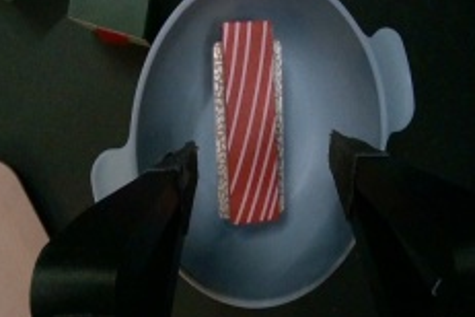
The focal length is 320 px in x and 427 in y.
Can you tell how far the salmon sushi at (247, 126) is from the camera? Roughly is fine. 7 in
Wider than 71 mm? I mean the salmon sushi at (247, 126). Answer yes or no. no
